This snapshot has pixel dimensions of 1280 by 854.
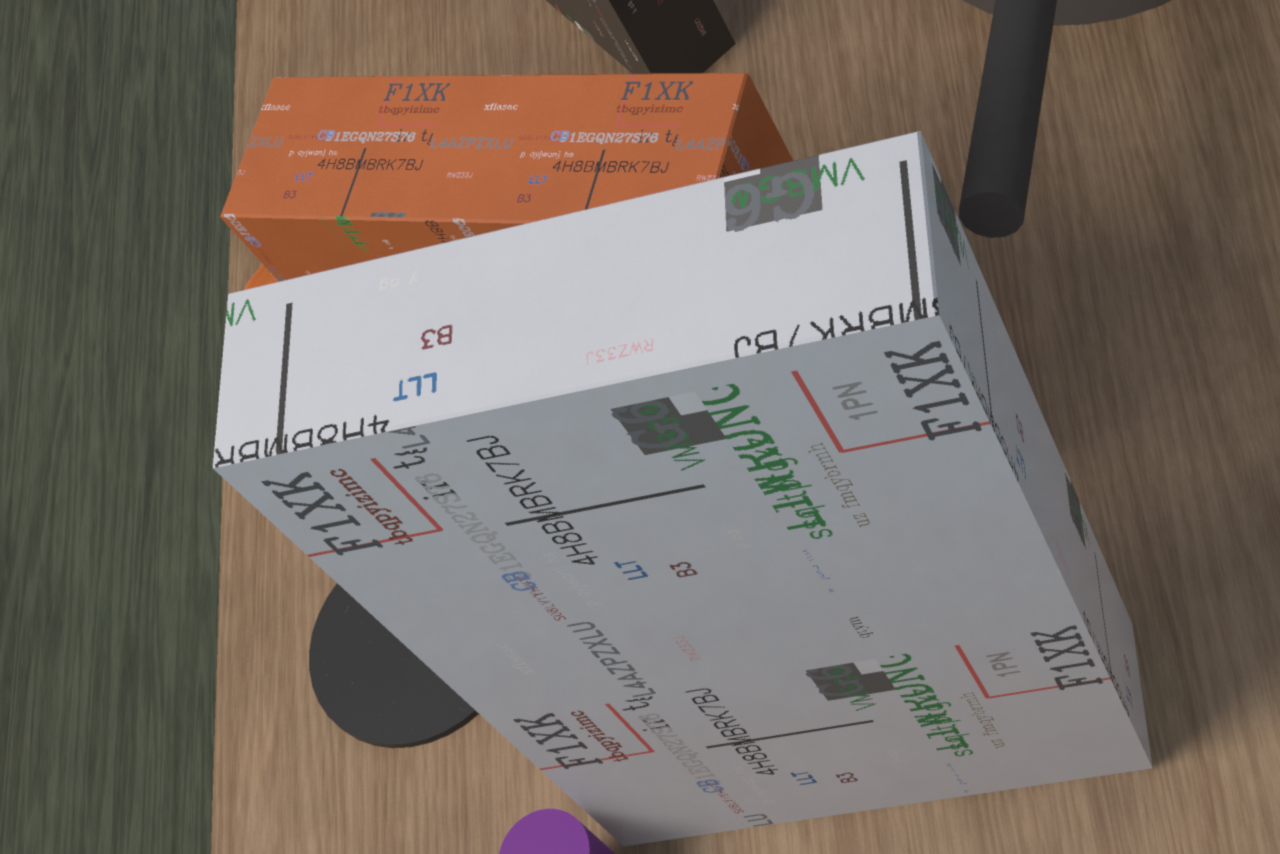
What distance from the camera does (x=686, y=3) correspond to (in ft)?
3.141

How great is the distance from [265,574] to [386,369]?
38.2 centimetres

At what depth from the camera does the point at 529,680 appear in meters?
0.700

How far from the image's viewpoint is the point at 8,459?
4.878 ft

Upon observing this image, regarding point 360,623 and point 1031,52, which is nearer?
point 1031,52

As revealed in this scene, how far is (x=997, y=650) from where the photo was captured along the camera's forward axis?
0.688 meters

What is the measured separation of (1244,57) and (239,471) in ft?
1.589

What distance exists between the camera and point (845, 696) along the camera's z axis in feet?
2.345

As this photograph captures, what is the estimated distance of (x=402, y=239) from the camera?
2.388 ft

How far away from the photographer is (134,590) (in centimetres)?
160.3

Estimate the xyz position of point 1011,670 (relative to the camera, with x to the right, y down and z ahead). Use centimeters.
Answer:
(11.4, 7.4, 70.0)

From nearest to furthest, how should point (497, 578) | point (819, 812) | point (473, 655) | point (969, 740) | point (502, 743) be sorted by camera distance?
point (497, 578) < point (473, 655) < point (969, 740) < point (819, 812) < point (502, 743)

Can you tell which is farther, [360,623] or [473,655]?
[360,623]

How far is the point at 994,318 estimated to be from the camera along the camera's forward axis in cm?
61.7

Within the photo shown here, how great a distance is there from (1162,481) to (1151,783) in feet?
0.373

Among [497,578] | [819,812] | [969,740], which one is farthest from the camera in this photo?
[819,812]

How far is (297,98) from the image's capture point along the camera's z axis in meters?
0.758

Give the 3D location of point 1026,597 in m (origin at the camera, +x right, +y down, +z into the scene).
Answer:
(0.111, 0.049, 0.657)

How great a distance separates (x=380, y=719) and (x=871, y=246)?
0.404 m

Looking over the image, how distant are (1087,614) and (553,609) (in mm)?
160

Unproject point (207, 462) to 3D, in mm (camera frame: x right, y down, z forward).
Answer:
(-332, 27, 1759)

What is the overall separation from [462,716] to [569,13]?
33.1 cm
